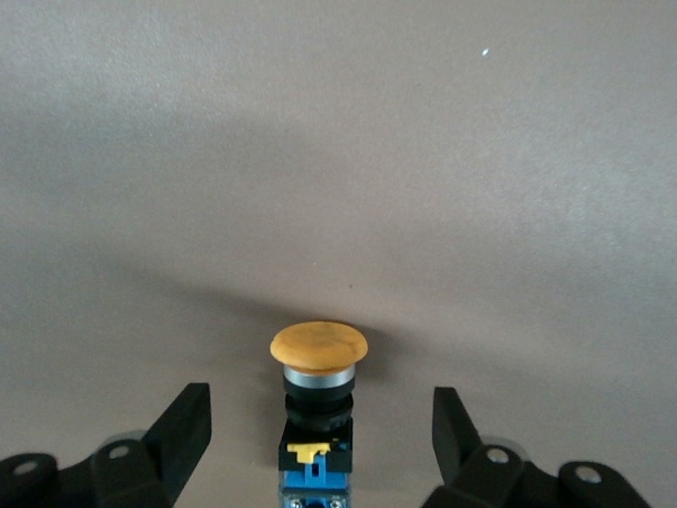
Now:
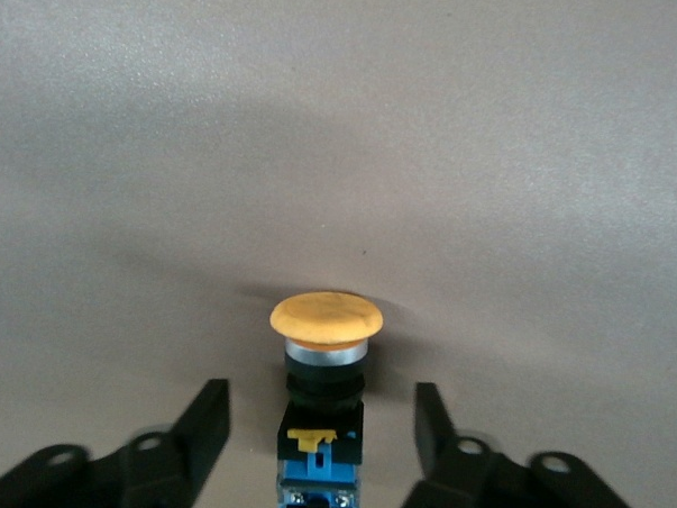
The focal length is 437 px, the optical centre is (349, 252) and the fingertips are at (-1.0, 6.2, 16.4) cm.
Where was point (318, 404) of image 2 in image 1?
[313, 421]
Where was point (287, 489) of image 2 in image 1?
[288, 496]
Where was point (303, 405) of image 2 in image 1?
[300, 422]
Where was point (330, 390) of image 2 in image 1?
[324, 408]
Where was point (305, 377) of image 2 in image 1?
[302, 397]
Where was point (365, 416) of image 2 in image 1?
[354, 429]
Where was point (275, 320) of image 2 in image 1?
[275, 350]
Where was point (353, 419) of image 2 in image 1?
[343, 433]
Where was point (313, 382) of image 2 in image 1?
[309, 402]
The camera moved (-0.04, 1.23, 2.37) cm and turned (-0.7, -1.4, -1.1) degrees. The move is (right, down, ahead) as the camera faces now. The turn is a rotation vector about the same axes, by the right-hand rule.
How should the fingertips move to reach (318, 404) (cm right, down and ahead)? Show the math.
Match in image 1: (313, 421)
Lens distortion: small
Corrected for the turn = (313, 421) rotated by (0.7, 1.4, 1.1) degrees = (321, 414)
Shift in y = 414 - 404 = 10 px
Pixels from centre = 414 - 252 = 162 px
Depth = (focal length * move down - pixels from centre * move ahead) / shift = (437 * 1.23 - 162 * 2.37) / 10 = (537.51 - 383.94) / 10 = 153.57 / 10 = 15.4 cm
Right of the camera = (x - centre x) * depth / focal length = (318 - 349) * 15.4 / 437 = -1.1 cm
Down from the camera = (y - centre y) * depth / focal length = (404 - 252) * 15.4 / 437 = 5.4 cm
From the fingertips = (right, down, depth) - fingertips = (-1.1, 5.4, 15.4) - (-1.0, 6.2, 16.4) = (-0.1, -0.8, -1.0) cm
Between the fingers? yes
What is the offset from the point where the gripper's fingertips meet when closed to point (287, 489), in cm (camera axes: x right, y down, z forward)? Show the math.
Match in image 1: (288, 496)
Lens distortion: small
Corrected for the turn = (288, 496) rotated by (0.7, 1.4, 1.1) degrees = (295, 487)
Shift in x = 295 - 287 = 8 px, too small to triangulate
Depth by eye ~ 14.7 cm
Right of the camera = (x - centre x) * depth / focal length = (287 - 349) * 14.7 / 437 = -2.1 cm
Down from the camera = (y - centre y) * depth / focal length = (489 - 252) * 14.7 / 437 = 8.0 cm
From the fingertips = (right, down, depth) - fingertips = (-2.1, 8.0, 14.7) - (-1.0, 6.2, 16.4) = (-1.1, 1.8, -1.7) cm
Between the fingers? maybe
